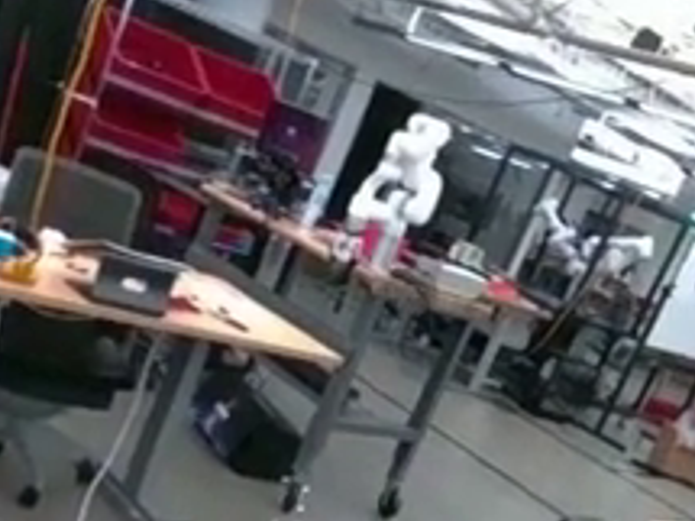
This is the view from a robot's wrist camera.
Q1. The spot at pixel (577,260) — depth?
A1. About 6335mm.

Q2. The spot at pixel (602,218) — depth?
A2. About 6256mm.

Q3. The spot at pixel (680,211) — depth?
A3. About 6209mm.

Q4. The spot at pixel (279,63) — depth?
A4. About 5965mm.

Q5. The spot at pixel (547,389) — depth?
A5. About 6541mm.

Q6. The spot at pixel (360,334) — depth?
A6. About 3703mm.

